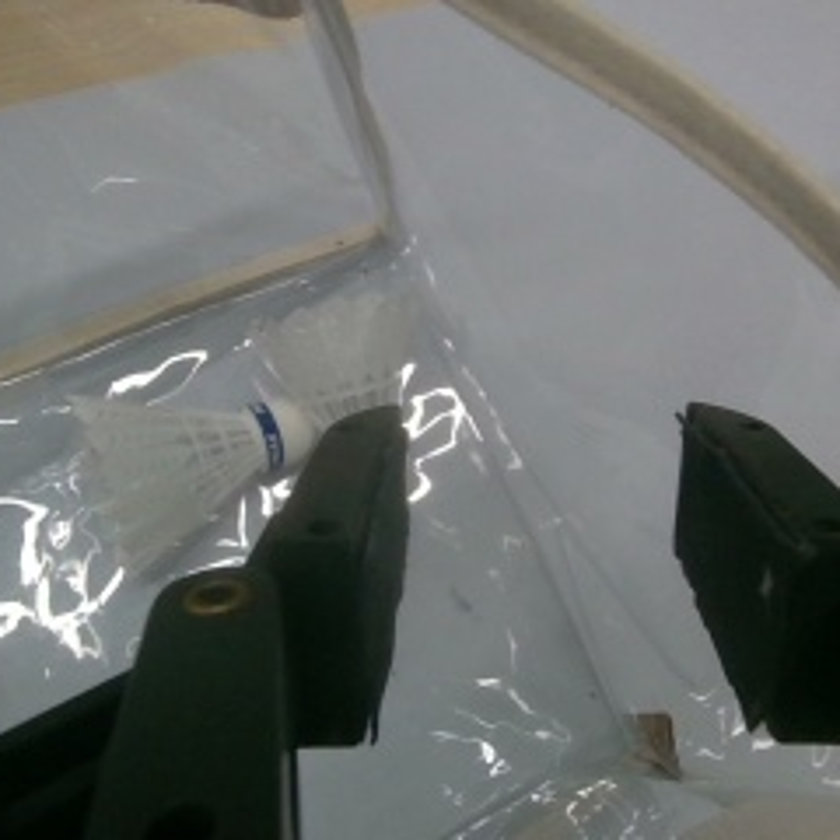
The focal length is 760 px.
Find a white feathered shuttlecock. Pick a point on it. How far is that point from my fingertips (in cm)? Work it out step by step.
Where the fingertips would meet: pixel (534, 470), depth ≈ 11.4 cm
White feathered shuttlecock: pixel (337, 344), depth ≈ 31.1 cm
Ahead = object depth - fingertip depth = 31.1 - 11.4 = 19.7 cm
Right of the fingertips ≈ -6.3 cm
Down from the fingertips ≈ -3.8 cm
Distance = √(ahead² + right² + down²) = √(19.7² + (-6.3)² + (-3.8)²) = 21.0 cm
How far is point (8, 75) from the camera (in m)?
0.312
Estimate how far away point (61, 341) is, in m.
0.286
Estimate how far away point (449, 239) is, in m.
0.335
